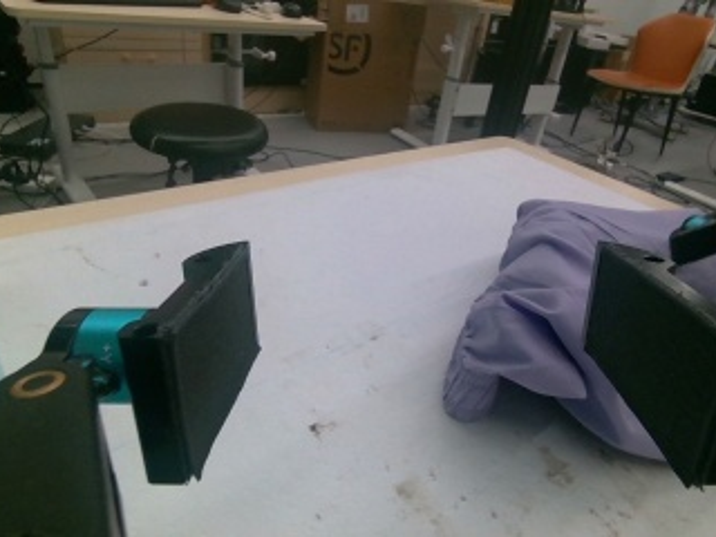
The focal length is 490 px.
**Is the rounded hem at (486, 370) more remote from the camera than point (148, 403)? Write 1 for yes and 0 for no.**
1

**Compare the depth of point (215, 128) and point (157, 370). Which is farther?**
point (215, 128)

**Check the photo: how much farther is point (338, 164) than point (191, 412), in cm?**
45.1 centimetres

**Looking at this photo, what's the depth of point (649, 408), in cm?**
8.2 centimetres

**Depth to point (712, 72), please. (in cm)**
347.8 centimetres

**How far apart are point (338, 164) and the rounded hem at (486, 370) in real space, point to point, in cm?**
35.1 centimetres

